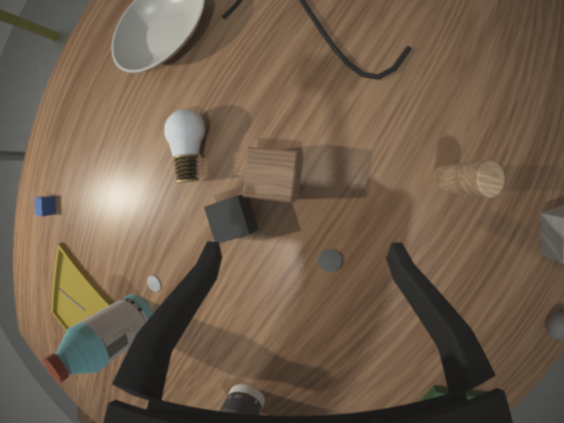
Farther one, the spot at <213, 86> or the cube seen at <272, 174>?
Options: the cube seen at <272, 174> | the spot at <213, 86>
the spot at <213, 86>
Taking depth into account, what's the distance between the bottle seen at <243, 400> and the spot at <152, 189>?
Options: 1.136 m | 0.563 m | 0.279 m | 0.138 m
0.279 m
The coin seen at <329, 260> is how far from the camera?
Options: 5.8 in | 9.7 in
9.7 in
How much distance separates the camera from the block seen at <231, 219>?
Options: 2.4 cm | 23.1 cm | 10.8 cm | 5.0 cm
23.1 cm
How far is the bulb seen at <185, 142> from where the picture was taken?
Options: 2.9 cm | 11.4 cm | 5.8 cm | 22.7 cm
22.7 cm
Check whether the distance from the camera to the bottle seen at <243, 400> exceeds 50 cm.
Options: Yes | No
No
